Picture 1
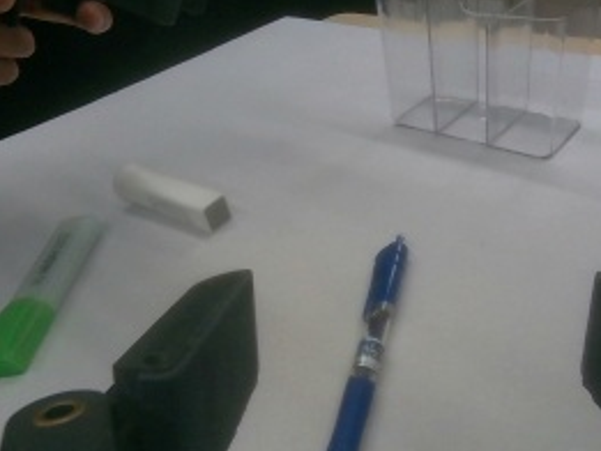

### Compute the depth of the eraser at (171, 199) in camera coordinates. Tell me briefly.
Somewhere near 31.0 cm.

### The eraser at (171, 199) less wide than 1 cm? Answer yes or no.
No

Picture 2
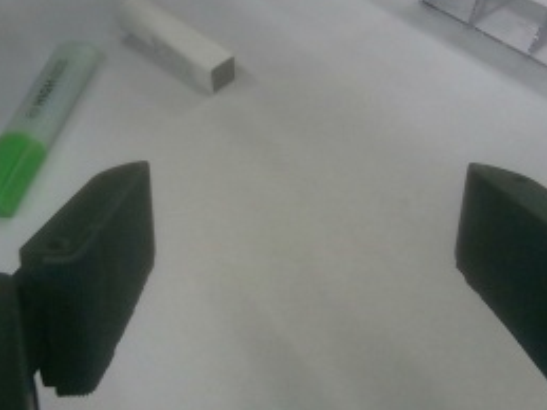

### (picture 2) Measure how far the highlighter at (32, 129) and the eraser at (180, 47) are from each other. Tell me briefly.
Roughly 9.0 cm in a straight line.

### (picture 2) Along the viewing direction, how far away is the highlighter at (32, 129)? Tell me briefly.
Estimated at 23.6 cm.

